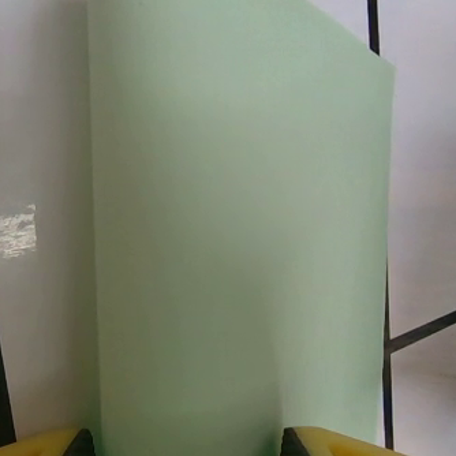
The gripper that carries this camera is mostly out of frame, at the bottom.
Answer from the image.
Gripper pointing at the pale green paper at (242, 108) with under 0.04 m of offset from its axis? Reply YES or NO.

NO.

if the hand moves 0.05 m straight ahead, does it still fall short of the pale green paper
Reply YES or NO.

NO.

